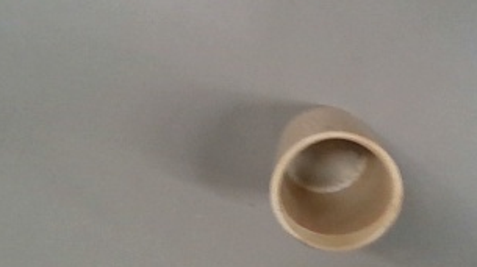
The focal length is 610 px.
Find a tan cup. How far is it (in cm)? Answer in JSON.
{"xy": [335, 181], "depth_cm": 49.7}
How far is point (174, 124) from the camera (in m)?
0.514
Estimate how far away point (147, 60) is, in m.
0.508
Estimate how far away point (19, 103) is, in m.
0.515
